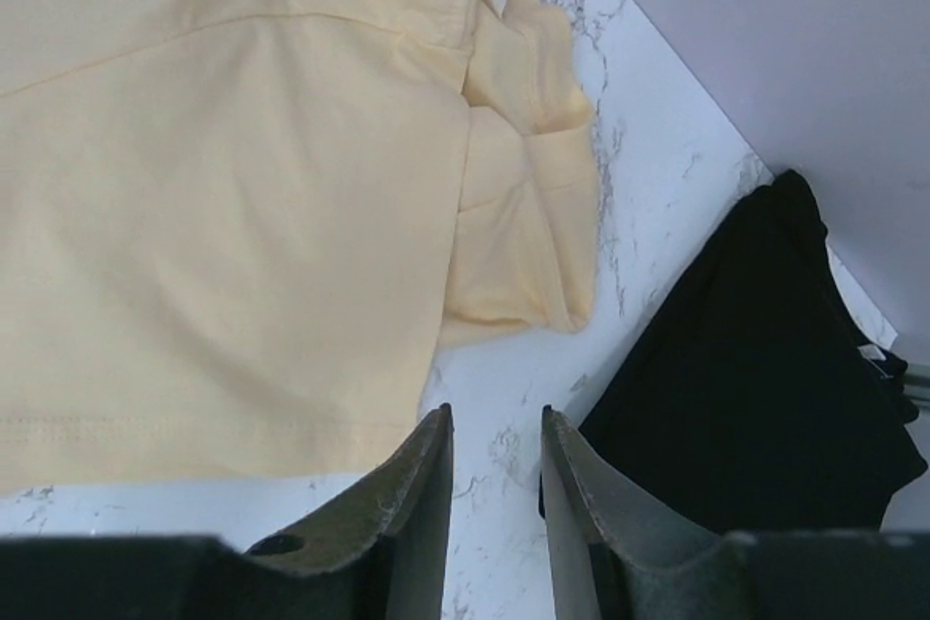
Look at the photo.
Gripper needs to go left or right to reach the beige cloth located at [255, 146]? left
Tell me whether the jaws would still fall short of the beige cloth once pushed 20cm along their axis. nope
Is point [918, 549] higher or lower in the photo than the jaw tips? lower
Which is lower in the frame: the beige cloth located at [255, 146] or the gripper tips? the gripper tips
